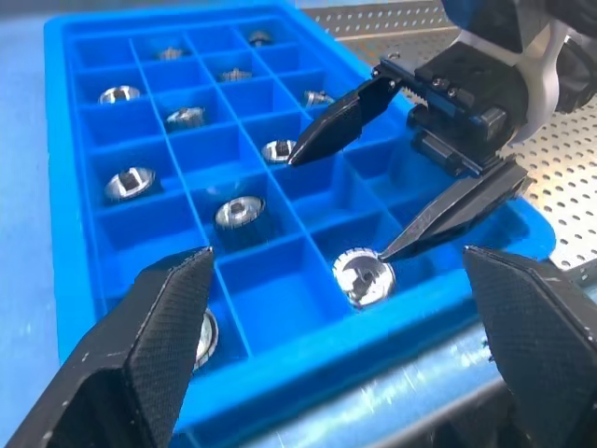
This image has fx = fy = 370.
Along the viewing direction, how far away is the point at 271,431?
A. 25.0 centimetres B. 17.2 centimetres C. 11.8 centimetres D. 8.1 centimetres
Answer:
B. 17.2 centimetres
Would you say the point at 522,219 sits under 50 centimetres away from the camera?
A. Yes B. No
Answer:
A. Yes
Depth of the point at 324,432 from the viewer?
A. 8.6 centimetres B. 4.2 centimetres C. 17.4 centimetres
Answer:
C. 17.4 centimetres
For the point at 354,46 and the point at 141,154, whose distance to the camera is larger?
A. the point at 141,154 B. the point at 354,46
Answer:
B. the point at 354,46
